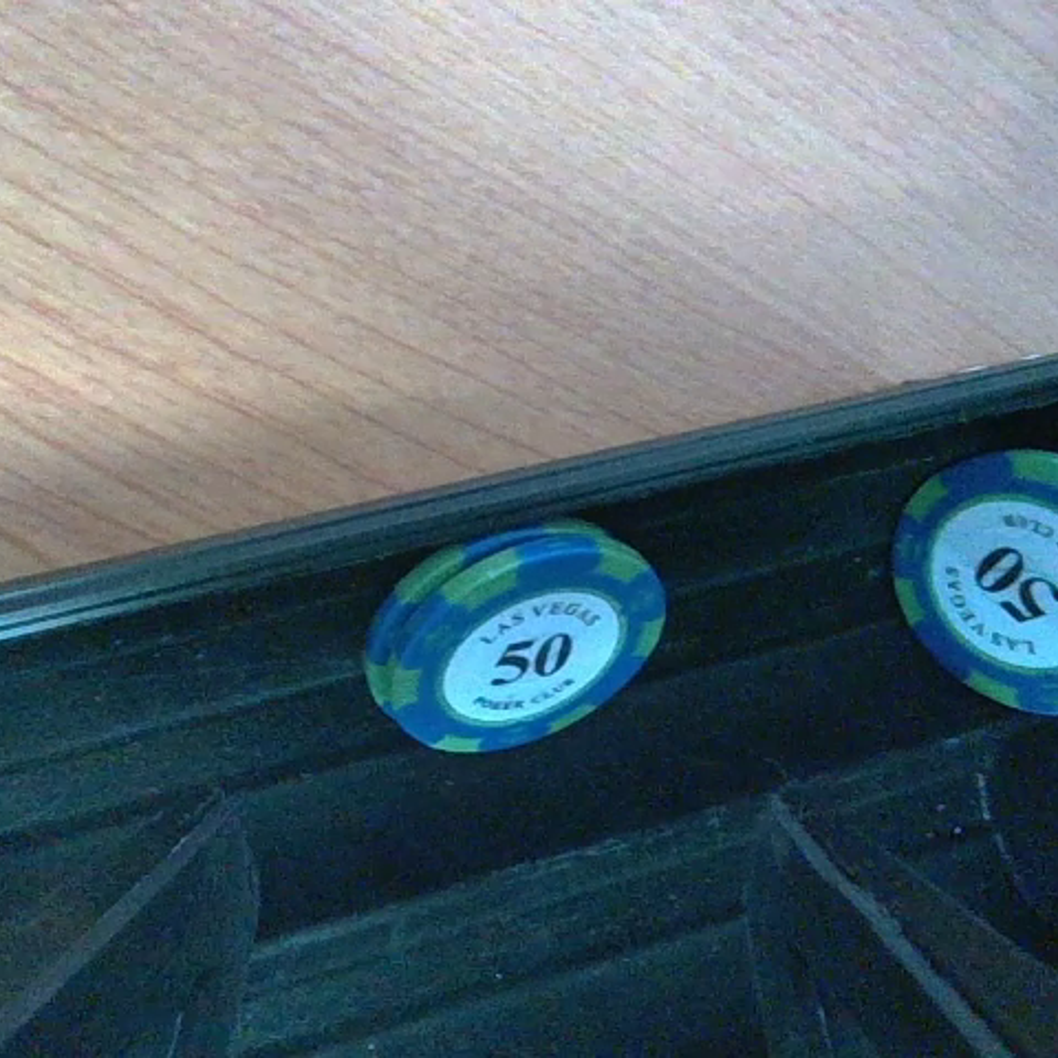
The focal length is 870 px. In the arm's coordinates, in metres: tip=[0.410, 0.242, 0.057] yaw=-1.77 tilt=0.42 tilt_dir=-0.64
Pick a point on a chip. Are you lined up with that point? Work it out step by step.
Chip: at (1041, 578)
Where the gripper would land: (465, 751)
Error right in the picture ~ 0.082 m
Error up in the picture ~ 0.025 m
Picture right, in the arm's axes = (cos(yaw), sin(yaw)) = (cos(-1.77), sin(-1.77)) = (-0.198, -0.980)
Picture up, in the arm's axes = (-sin(yaw), cos(yaw)) = (0.980, -0.198)
Move = error right * picture right + error up * picture up = 0.082 * (-0.198, -0.980) + 0.025 * (0.980, -0.198) = (0.008, -0.085) m
New position = tip + move = (0.410, 0.242) + (0.008, -0.085) = (0.418, 0.157) m
Distance to move = sqrt(0.008**2 + (-0.085)**2) = 0.085 m
Lined up (within 0.02 m)? 0.085 >= 0.02, so no
